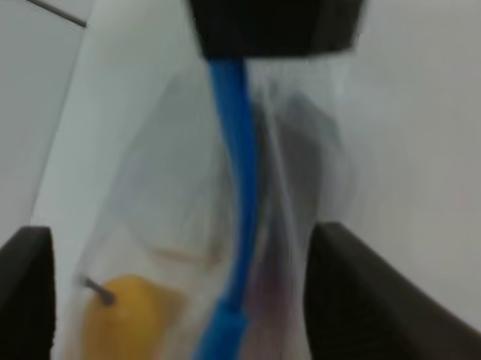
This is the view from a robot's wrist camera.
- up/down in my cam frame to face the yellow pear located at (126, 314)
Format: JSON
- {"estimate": "down"}
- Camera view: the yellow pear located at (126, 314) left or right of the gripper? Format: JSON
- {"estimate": "left"}
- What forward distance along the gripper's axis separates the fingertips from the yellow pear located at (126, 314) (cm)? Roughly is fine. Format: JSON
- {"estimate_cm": 12}
